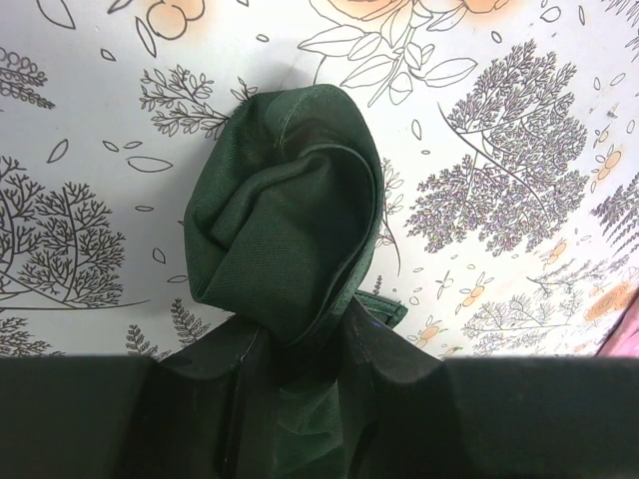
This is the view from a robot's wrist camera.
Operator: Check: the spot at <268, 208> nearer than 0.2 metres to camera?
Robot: Yes
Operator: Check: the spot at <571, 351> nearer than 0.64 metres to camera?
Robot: Yes
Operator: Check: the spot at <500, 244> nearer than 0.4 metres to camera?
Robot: Yes
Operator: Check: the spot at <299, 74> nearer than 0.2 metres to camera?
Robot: Yes
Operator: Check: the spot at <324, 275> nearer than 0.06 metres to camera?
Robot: No
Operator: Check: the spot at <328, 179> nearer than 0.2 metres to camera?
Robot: Yes
